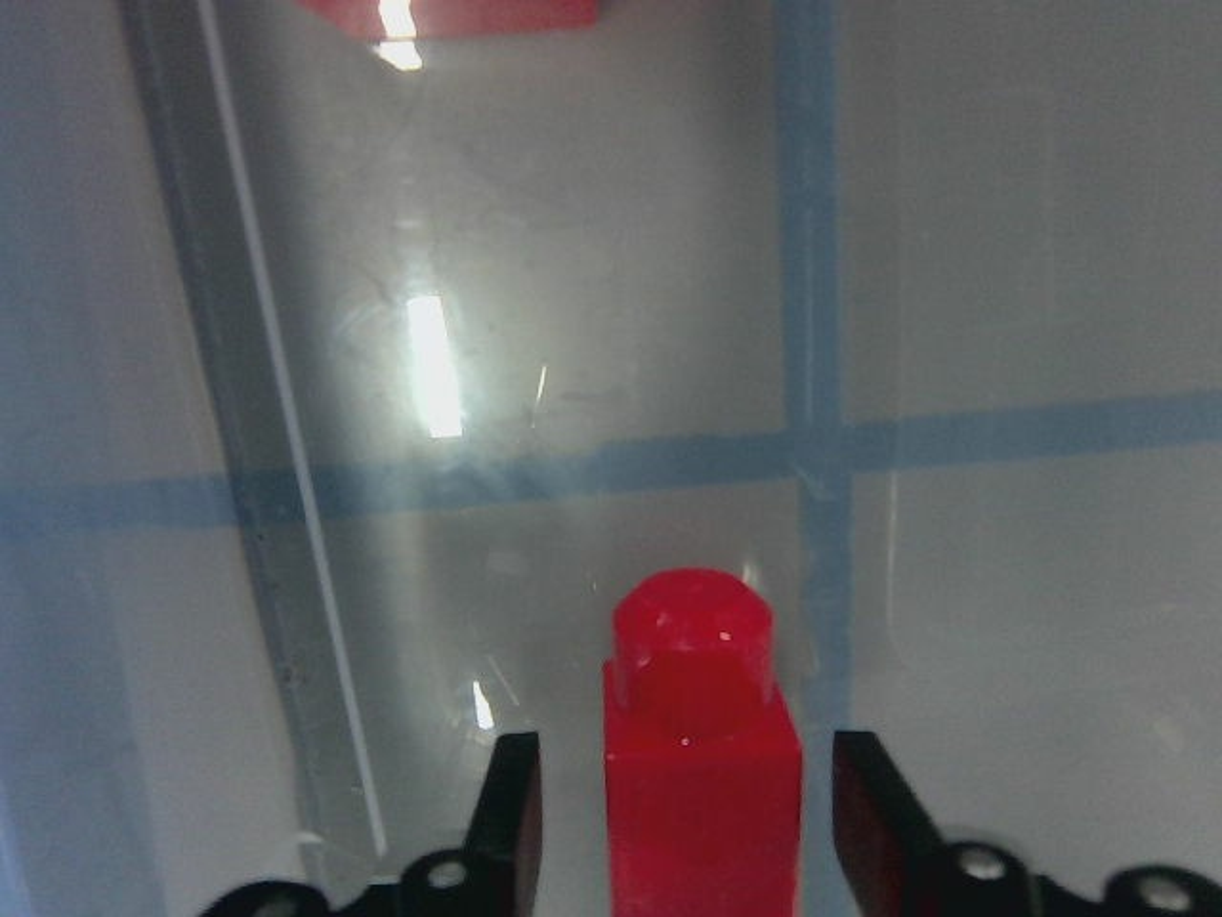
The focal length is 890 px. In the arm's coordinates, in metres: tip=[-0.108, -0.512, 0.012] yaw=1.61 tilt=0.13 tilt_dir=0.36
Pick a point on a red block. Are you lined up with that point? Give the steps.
Red block: at (701, 755)
Where the gripper would land: (684, 779)
Gap right in the picture: about 0.001 m
Gap up in the picture: about 0.016 m
Picture right, in the arm's axes = (cos(yaw), sin(yaw)) = (cos(1.61), sin(1.61)) = (-0.039, 0.999)
Picture up, in the arm's axes = (-sin(yaw), cos(yaw)) = (-0.999, -0.039)
Move = gap right * picture right + gap up * picture up = 0.001 * (-0.039, 0.999) + 0.016 * (-0.999, -0.039) = (-0.016, 0.000) m
New position = tip + move = (-0.108, -0.512) + (-0.016, 0.000) = (-0.124, -0.512) m
Distance to move = sqrt((-0.016)^2 + 0.000^2) = 0.016 m
Lined up (within 0.02 m)? 0.016 < 0.02, so yes
